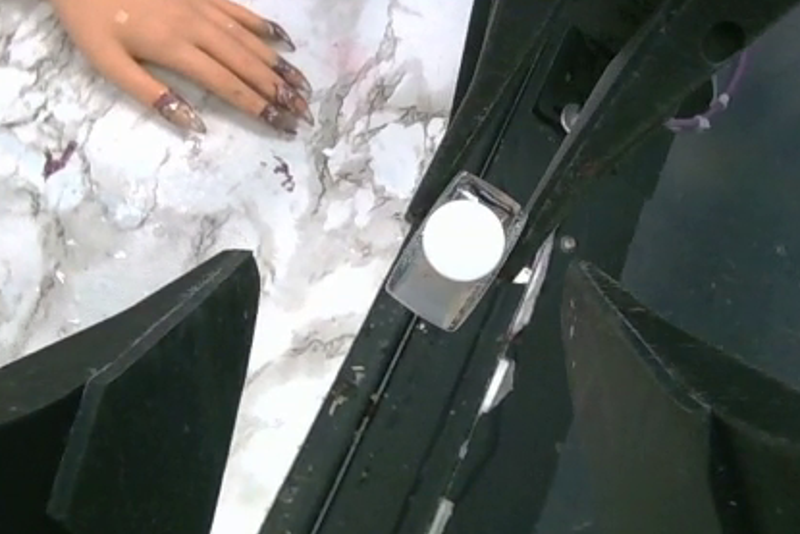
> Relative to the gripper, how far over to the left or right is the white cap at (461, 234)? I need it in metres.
0.012 m right.
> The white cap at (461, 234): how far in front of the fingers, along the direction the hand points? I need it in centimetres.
Roughly 1.3 cm.
